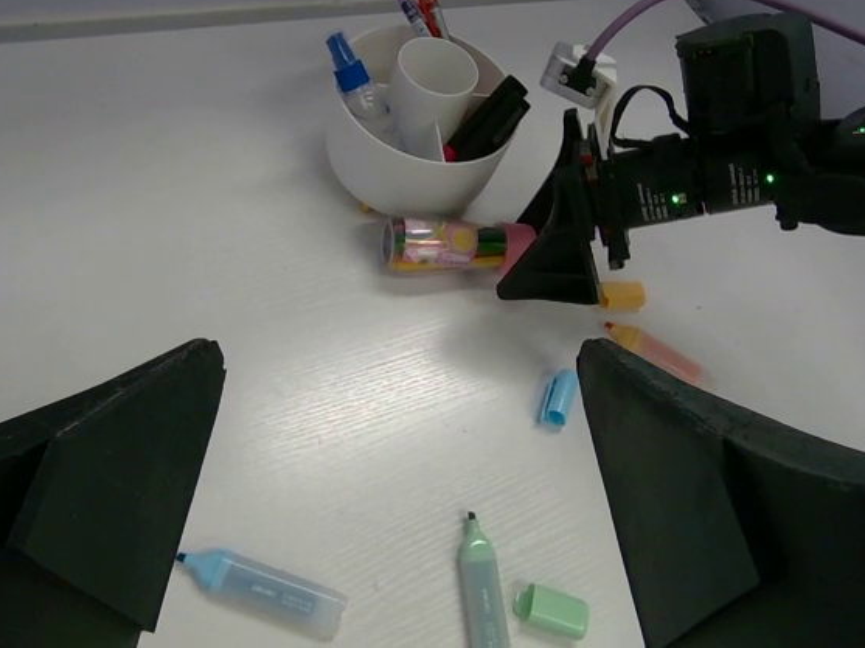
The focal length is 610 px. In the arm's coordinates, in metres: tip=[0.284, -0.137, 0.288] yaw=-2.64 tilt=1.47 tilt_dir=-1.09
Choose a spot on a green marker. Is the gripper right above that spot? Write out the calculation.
Green marker: pixel (477, 561)
Spot straight below the gripper: (305, 547)
Offset right in the image ≈ 0.109 m
Offset up in the image ≈ -0.006 m
Image right, in the arm's axes = (cos(yaw), sin(yaw)) = (cos(-2.64), sin(-2.64)) = (-0.877, -0.481)
Image up, in the arm's axes = (-sin(yaw), cos(yaw)) = (0.481, -0.877)
Move = offset right × image right + offset up × image up = 0.109 × (-0.877, -0.481) + (-0.006) × (0.481, -0.877) = (-0.098, -0.047) m
Target = tip + move = (0.284, -0.137) + (-0.098, -0.047) = (0.186, -0.184) m
Length of the move = √((-0.098)² + (-0.047)²) = 0.109 m
Lined up (within 0.02 m)? 0.109 ≥ 0.02, so no
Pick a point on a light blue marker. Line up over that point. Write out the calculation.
Light blue marker: pixel (229, 577)
Spot straight below the gripper: (305, 547)
Offset right in the image ≈ -0.041 m
Offset up in the image ≈ -0.019 m
Image right, in the arm's axes = (cos(yaw), sin(yaw)) = (cos(-2.64), sin(-2.64)) = (-0.877, -0.481)
Image up, in the arm's axes = (-sin(yaw), cos(yaw)) = (0.481, -0.877)
Move = offset right × image right + offset up × image up = -0.041 × (-0.877, -0.481) + (-0.019) × (0.481, -0.877) = (0.027, 0.036) m
Target = tip + move = (0.284, -0.137) + (0.027, 0.036) = (0.311, -0.101) m
Length of the move = √(0.027² + 0.036²) = 0.045 m
Already lined up (within 0.02 m)? 0.045 ≥ 0.02, so no
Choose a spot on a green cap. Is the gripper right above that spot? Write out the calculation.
Green cap: pixel (550, 609)
Spot straight below the gripper: (305, 547)
Offset right in the image ≈ 0.155 m
Offset up in the image ≈ -0.032 m
Image right, in the arm's axes = (cos(yaw), sin(yaw)) = (cos(-2.64), sin(-2.64)) = (-0.877, -0.481)
Image up, in the arm's axes = (-sin(yaw), cos(yaw)) = (0.481, -0.877)
Move = offset right × image right + offset up × image up = 0.155 × (-0.877, -0.481) + (-0.032) × (0.481, -0.877) = (-0.151, -0.046) m
Target = tip + move = (0.284, -0.137) + (-0.151, -0.046) = (0.133, -0.183) m
Length of the move = √((-0.151)² + (-0.046)²) = 0.158 m
Lined up (within 0.02 m)? 0.158 ≥ 0.02, so no
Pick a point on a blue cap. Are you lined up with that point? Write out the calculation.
Blue cap: pixel (350, 72)
Spot straight below the gripper: (305, 547)
Offset right in the image ≈ -0.008 m (as if seen from straight overhead; perspective puts the point's pixel right of the landing spot)
Offset up in the image ≈ 0.295 m
Image right, in the arm's axes = (cos(yaw), sin(yaw)) = (cos(-2.64), sin(-2.64)) = (-0.877, -0.481)
Image up, in the arm's axes = (-sin(yaw), cos(yaw)) = (0.481, -0.877)
Move = offset right × image right + offset up × image up = -0.008 × (-0.877, -0.481) + 0.295 × (0.481, -0.877) = (0.149, -0.255) m
Target = tip + move = (0.284, -0.137) + (0.149, -0.255) = (0.433, -0.392) m
Length of the move = √(0.149² + (-0.255)²) = 0.295 m
Lined up (within 0.02 m)? 0.295 ≥ 0.02, so no
